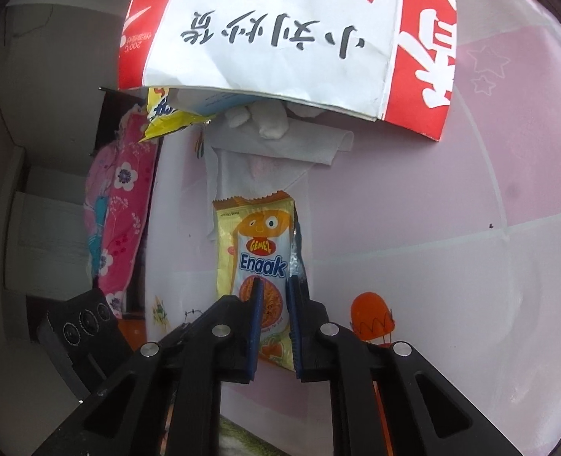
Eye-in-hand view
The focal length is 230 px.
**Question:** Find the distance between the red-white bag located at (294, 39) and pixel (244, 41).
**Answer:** About 24 millimeters, straight-line.

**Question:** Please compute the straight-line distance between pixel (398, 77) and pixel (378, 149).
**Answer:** Around 40 millimeters.

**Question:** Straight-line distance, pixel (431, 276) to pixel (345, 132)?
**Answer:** That's roughly 88 millimeters.

